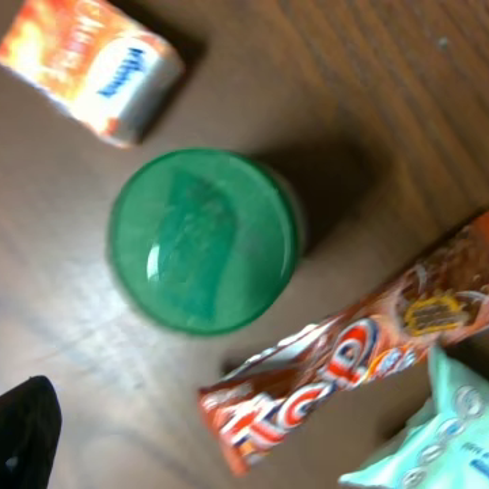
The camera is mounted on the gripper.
Input: Tell me the width of the green-lidded jar in the real world. In centimeters, please.
Output: 6.4
Input: how far away is the red snack packet at (465, 290) from the camera in this shot
In centimeters, please.
Output: 20.4
Input: The green-lidded jar is how far from the camera? In centimeters, please.
Output: 14.3
